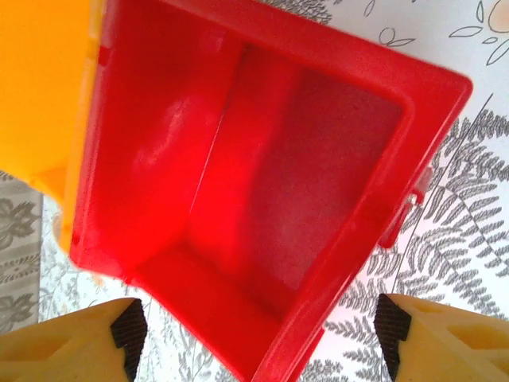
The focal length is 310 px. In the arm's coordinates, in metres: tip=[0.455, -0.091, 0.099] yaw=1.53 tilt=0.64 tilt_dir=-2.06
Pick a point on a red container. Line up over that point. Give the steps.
Red container: at (262, 141)
Going straight down, the gripper lands at: (347, 234)
Offset right in the image ≈ -0.048 m
Offset up in the image ≈ 0.048 m
Image right, in the arm's axes = (cos(yaw), sin(yaw)) = (cos(1.53), sin(1.53)) = (0.041, 0.999)
Image up, in the arm's axes = (-sin(yaw), cos(yaw)) = (-0.999, 0.041)
Move = offset right × image right + offset up × image up = -0.048 × (0.041, 0.999) + 0.048 × (-0.999, 0.041) = (-0.050, -0.046) m
New position = tip + move = (0.455, -0.091) + (-0.050, -0.046) = (0.405, -0.137) m
Length of the move = √((-0.050)² + (-0.046)²) = 0.068 m
Lined up to begin with (within 0.02 m)? 0.068 ≥ 0.02, so no
